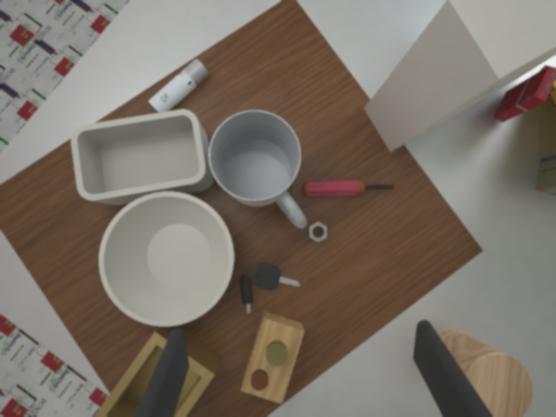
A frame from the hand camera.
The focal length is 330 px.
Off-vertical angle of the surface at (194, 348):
0 deg
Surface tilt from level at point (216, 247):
53 deg
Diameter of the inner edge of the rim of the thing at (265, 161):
78 mm
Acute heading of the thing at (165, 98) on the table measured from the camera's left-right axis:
44 deg
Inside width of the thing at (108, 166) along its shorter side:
62 mm
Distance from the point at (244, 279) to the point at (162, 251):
95 mm
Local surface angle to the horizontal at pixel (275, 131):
88 deg
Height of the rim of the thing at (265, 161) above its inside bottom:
79 mm
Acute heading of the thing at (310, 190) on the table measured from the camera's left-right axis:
2 deg
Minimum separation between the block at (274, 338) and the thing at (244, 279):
13 mm
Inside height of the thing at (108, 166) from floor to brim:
45 mm
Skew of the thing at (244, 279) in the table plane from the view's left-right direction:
82 deg
